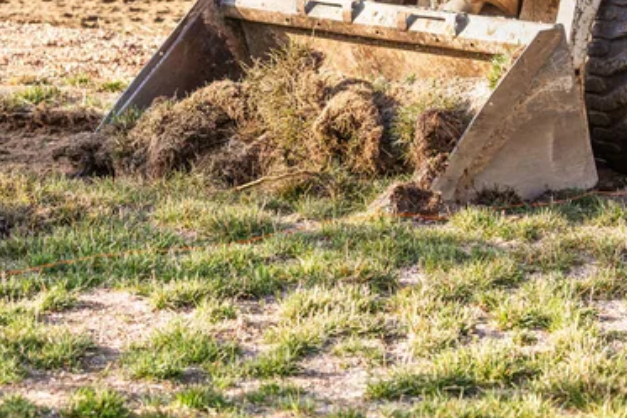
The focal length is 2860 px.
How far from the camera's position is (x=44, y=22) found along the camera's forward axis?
2100cm

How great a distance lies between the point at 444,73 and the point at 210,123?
3.70 feet

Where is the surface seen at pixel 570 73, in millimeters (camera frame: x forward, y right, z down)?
(12251, 1099, -582)

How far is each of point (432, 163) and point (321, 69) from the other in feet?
5.81

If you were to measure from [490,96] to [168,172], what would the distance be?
5.85ft

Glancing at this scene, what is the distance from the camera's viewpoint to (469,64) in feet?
43.5

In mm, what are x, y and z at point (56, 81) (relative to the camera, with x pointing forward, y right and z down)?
(17396, -1567, -778)

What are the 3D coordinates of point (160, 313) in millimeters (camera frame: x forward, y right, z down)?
(9831, -526, 358)

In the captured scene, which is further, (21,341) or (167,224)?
(167,224)

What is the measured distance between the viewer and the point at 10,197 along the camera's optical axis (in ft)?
39.9

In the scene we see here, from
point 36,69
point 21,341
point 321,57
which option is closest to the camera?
point 21,341

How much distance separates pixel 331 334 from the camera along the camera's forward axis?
9.52 m

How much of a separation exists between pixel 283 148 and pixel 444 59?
36.8 inches

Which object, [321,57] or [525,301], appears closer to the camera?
[525,301]

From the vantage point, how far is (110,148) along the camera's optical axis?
13345mm

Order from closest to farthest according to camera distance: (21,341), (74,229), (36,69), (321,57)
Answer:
(21,341) < (74,229) < (321,57) < (36,69)

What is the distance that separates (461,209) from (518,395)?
3731 mm

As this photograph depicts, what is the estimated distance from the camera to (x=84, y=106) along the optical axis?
1603 centimetres

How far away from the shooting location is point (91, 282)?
33.9 ft

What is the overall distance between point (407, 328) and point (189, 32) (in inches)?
205

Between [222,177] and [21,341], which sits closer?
[21,341]

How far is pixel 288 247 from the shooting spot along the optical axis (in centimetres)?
1118

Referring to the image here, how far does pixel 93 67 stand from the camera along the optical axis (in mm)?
18274
